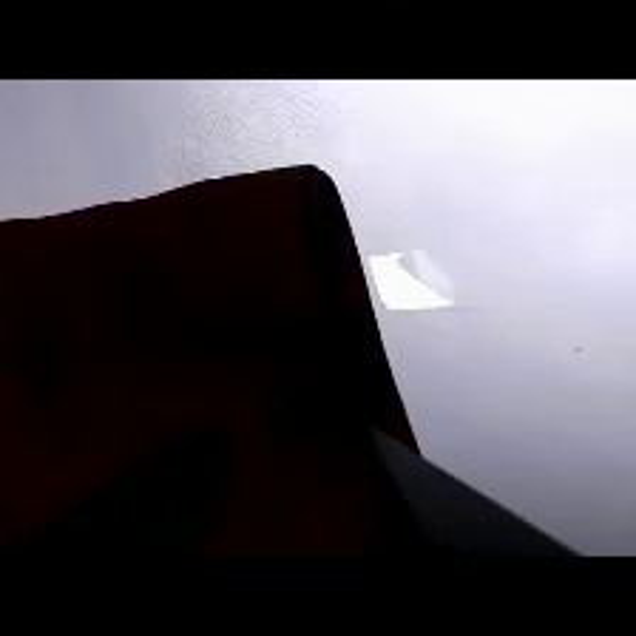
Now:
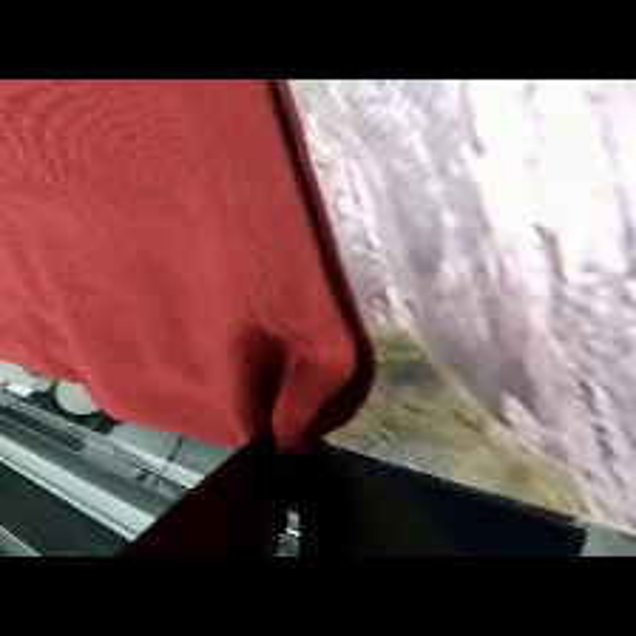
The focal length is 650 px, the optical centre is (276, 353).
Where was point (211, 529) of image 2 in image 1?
on the gripper
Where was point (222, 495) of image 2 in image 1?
on the gripper
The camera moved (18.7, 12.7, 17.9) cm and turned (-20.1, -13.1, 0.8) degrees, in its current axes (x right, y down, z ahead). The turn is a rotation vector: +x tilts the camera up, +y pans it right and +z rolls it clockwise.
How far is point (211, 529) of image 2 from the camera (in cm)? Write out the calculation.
Match in image 1: it moves with the camera, so can't triangulate
Depth ≈ 10.6 cm
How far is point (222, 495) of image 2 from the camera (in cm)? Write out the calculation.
Match in image 1: it moves with the camera, so can't triangulate
Depth ≈ 12.0 cm
